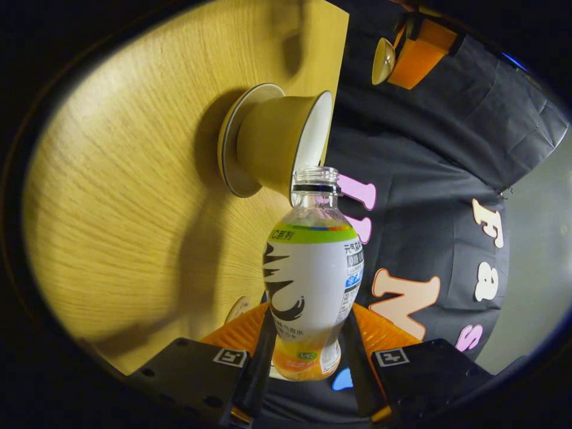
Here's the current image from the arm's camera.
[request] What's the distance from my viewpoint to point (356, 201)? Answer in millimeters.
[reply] The depth is 719 millimeters.
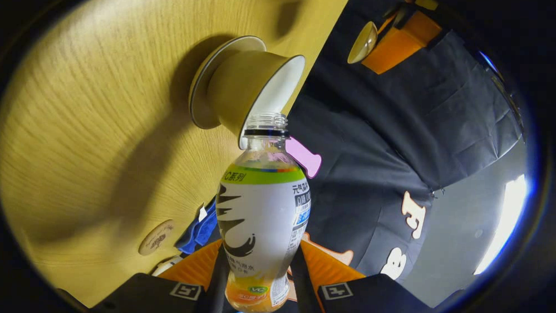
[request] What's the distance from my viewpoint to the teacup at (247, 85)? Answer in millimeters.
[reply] The depth is 81 millimeters.
